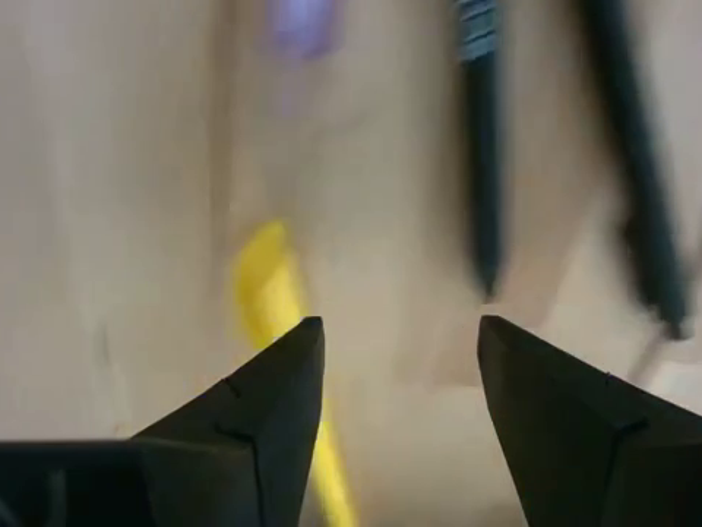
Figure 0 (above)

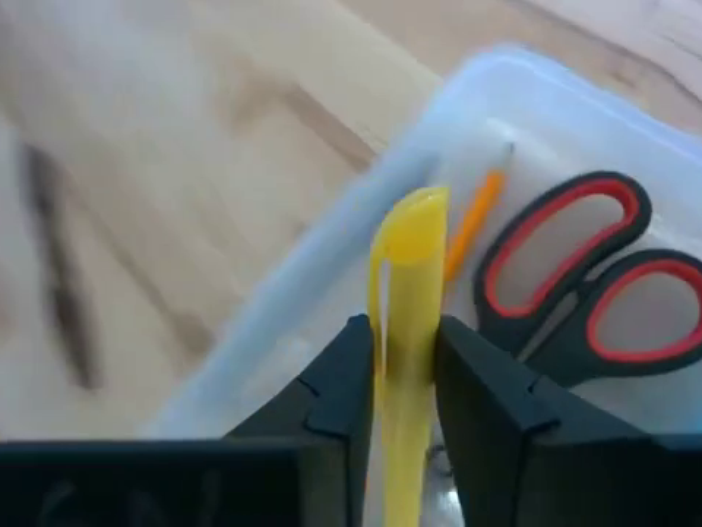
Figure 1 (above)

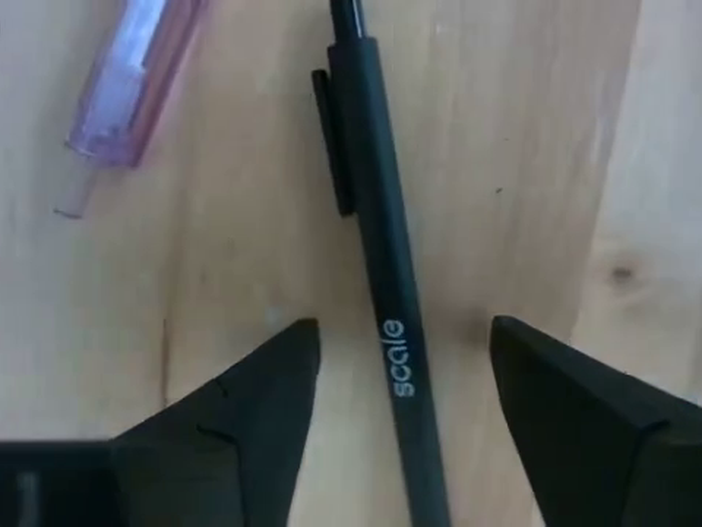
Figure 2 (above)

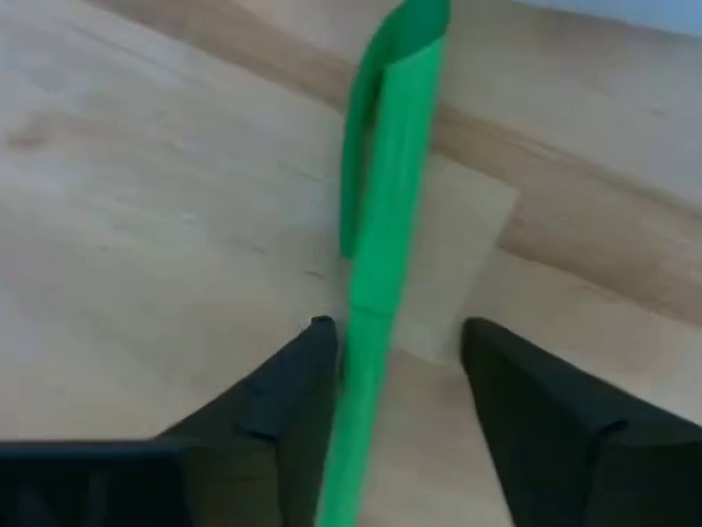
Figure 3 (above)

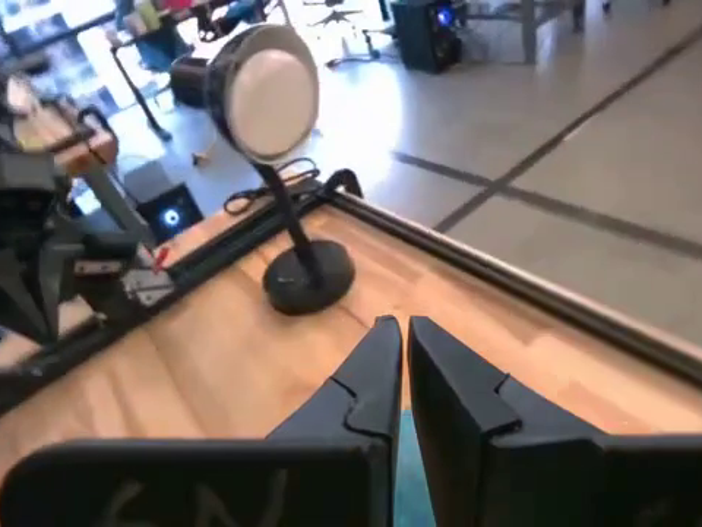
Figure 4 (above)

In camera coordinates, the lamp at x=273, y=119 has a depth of 459 mm.
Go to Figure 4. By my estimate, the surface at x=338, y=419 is 62 mm from the camera.
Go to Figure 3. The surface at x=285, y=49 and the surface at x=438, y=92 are 28 mm apart.
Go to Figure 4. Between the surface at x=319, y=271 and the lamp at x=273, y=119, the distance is 241 mm.
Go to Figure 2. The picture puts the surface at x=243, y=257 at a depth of 98 mm.
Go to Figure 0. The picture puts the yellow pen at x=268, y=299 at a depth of 126 mm.
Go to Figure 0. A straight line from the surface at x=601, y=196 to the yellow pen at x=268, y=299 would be 89 mm long.
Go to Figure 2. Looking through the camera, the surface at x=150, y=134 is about 89 mm away.
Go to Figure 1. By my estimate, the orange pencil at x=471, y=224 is 184 mm from the camera.
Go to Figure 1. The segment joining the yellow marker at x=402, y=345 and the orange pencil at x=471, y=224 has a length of 97 mm.
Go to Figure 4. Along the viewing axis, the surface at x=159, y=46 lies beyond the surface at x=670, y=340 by 3422 mm.
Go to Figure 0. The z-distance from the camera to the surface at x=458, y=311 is 133 mm.
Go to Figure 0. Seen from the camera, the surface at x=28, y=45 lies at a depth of 99 mm.
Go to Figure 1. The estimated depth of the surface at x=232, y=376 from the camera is 199 mm.
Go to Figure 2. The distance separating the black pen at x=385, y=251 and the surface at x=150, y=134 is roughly 49 mm.
